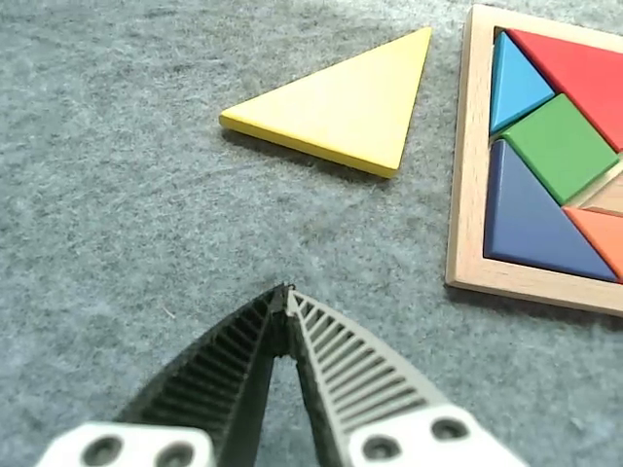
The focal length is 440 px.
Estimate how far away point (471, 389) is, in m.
0.150
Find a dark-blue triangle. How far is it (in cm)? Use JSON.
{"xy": [529, 231], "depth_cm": 15.8}
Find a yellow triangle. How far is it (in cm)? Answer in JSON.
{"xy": [345, 114], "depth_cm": 16.3}
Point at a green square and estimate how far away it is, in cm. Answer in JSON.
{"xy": [555, 140], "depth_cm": 16.9}
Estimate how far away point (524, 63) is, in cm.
17.9
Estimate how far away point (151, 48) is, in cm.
17.3
